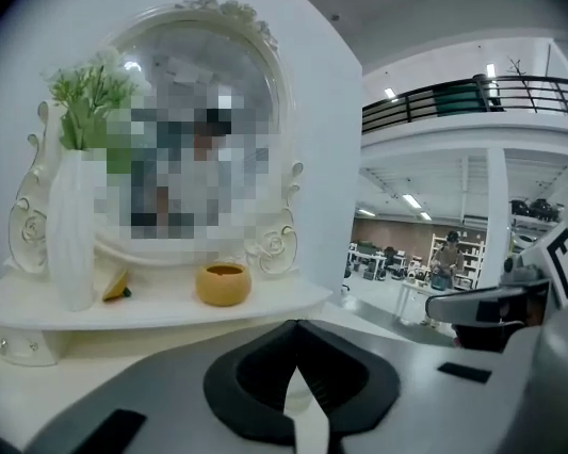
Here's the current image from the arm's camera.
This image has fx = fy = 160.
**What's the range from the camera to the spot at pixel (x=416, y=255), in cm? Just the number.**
445.0

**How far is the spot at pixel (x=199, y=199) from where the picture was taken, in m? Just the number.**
0.331

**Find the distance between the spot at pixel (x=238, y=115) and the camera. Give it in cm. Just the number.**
36.5

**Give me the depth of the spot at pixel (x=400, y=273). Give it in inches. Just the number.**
181.3

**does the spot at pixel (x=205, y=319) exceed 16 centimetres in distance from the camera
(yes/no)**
yes

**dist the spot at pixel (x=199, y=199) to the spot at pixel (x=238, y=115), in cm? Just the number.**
23.5

